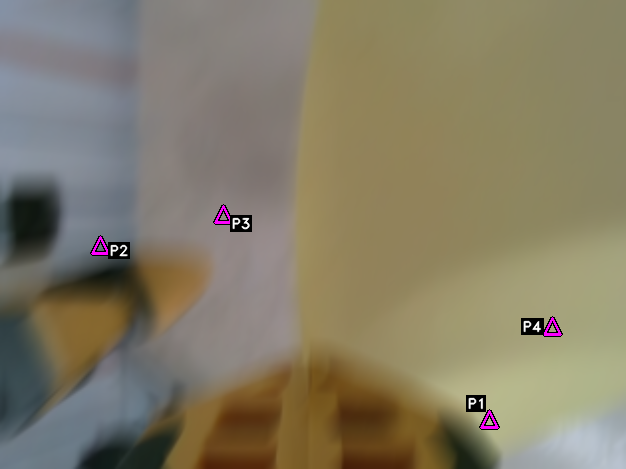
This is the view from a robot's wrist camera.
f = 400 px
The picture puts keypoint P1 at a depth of 10 inches.
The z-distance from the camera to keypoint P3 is 19 inches.
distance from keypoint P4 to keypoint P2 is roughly 27 inches
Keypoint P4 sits 9 inches from the camera.
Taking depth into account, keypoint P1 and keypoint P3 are 14 inches apart.
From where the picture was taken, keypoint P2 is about 27 inches away.
